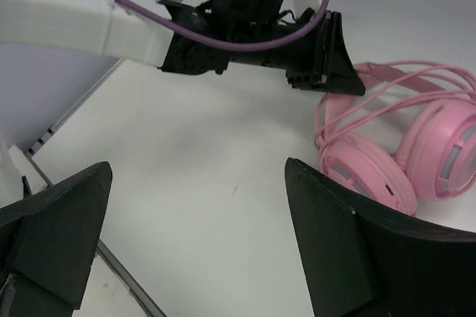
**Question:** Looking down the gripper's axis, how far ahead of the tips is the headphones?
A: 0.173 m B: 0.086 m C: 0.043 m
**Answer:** B: 0.086 m

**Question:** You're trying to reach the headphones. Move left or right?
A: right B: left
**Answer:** A: right

